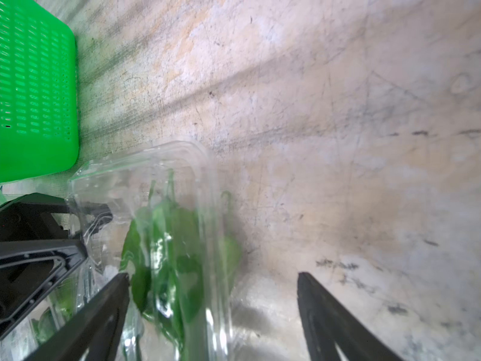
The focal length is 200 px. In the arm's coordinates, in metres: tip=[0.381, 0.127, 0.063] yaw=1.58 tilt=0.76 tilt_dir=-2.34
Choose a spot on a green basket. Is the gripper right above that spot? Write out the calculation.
Green basket: pixel (13, 95)
Where the gripper would land: (257, 254)
Error right in the image ≈ -0.246 m
Error up in the image ≈ 0.131 m
Image right, in the arm's axes = (cos(yaw), sin(yaw)) = (cos(1.58), sin(1.58)) = (-0.009, 1.000)
Image up, in the arm's axes = (-sin(yaw), cos(yaw)) = (-1.000, -0.009)
Move = error right * image right + error up * image up = -0.246 * (-0.009, 1.000) + 0.131 * (-1.000, -0.009) = (-0.129, -0.247) m
Target = tip + move = (0.381, 0.127) + (-0.129, -0.247) = (0.252, -0.120) m
Length of the move = sqrt((-0.129)^2 + (-0.247)^2) = 0.279 m
Lined up (within 0.02 m)? 0.279 >= 0.02, so no
